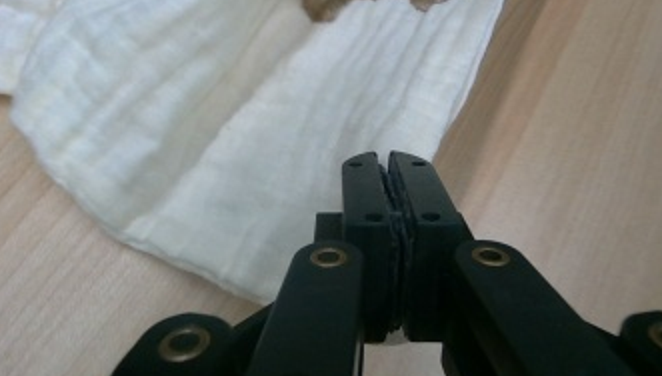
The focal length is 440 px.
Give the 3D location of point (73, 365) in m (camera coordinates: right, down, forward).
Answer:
(-0.073, 0.050, 0.124)

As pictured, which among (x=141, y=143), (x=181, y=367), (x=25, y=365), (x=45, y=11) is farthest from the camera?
(x=45, y=11)

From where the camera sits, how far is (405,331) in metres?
0.087

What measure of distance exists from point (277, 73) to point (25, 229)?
0.318 ft

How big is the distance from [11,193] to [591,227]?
0.646 ft

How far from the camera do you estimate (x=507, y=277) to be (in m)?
0.069

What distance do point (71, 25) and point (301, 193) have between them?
10.0 cm

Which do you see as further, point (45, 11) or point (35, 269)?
point (45, 11)

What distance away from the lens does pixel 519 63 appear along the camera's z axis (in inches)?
7.06

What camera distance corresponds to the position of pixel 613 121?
0.172m

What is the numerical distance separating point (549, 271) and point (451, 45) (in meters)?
0.092

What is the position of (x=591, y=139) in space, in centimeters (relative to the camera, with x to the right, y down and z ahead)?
(10.4, -2.0, 16.8)

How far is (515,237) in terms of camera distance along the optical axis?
149 mm

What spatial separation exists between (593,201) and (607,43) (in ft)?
0.264

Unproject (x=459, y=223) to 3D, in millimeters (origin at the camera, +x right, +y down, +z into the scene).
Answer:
(25, 7, 83)

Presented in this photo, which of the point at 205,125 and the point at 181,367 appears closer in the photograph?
the point at 181,367

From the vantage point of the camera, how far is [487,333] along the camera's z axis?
2.45 inches

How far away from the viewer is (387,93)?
16.0 centimetres

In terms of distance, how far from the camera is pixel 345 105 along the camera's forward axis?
15.9 cm

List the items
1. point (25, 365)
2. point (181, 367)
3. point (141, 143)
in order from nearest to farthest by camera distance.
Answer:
point (181, 367) → point (25, 365) → point (141, 143)

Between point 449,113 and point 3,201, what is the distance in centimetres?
15.0

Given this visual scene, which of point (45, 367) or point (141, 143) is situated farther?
point (141, 143)

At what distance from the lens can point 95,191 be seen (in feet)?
0.458
